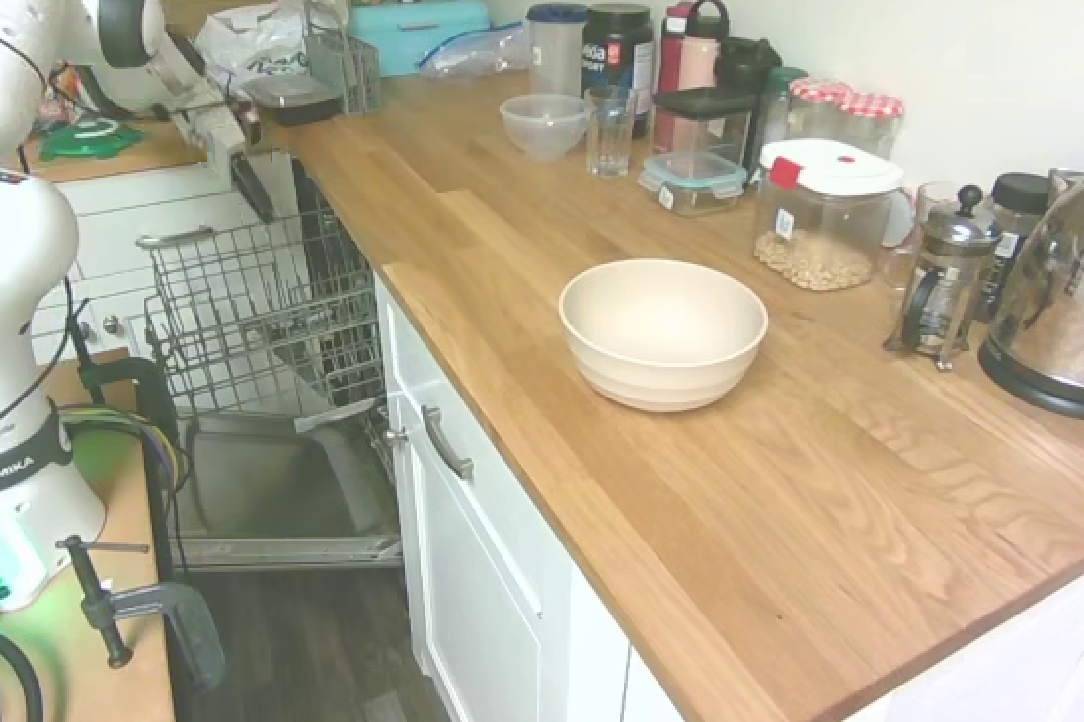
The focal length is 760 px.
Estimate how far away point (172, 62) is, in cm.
114.8
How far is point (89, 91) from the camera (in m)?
1.078
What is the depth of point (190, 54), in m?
1.164
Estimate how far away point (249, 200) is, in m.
1.283
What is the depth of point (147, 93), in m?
1.154
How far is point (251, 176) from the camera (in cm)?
123.1
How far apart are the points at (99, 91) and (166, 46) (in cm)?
12.1
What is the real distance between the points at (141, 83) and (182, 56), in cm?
7.4
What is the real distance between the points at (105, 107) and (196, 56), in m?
0.154
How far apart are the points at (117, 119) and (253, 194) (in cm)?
22.2
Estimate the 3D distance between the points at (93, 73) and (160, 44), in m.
0.132
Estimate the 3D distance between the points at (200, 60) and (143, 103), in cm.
11.0
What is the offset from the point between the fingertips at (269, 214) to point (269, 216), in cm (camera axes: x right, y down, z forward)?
-0.7, 0.1, 2.2
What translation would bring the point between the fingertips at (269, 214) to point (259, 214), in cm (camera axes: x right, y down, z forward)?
-2.3, -0.2, 1.8
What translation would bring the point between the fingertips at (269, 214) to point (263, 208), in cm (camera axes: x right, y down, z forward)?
0.1, -0.7, -3.1
